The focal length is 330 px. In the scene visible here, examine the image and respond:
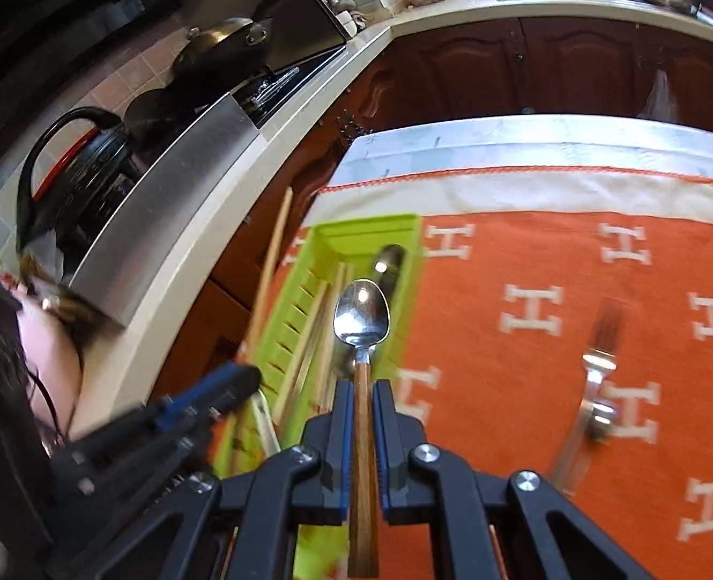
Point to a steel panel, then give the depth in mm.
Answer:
[172,201], 357 mm

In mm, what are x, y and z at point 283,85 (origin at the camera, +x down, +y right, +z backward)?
(-453, -162, -612)

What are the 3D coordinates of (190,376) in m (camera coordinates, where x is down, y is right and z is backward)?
(0.105, -0.206, -0.359)

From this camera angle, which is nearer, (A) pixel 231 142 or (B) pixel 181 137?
(B) pixel 181 137

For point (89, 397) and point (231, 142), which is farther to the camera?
point (231, 142)

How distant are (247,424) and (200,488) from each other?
0.207m

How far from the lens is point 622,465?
5.42 inches

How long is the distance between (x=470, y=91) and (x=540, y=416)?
912mm

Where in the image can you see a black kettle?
(75,169)

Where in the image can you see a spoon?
[361, 311]

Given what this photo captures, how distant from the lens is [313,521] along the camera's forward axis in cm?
6.4

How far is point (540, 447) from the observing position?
0.574 feet

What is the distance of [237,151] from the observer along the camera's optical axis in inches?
17.14

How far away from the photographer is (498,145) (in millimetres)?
361

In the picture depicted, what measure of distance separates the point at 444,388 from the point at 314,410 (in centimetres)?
10.8

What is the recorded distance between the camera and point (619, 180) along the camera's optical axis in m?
0.251

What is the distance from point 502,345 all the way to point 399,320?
0.082m

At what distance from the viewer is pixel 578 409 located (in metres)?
0.175

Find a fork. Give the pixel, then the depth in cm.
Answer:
(593, 394), 17.5 cm

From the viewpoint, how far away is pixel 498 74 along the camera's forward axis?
2.296ft

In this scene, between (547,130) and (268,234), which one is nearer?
(547,130)
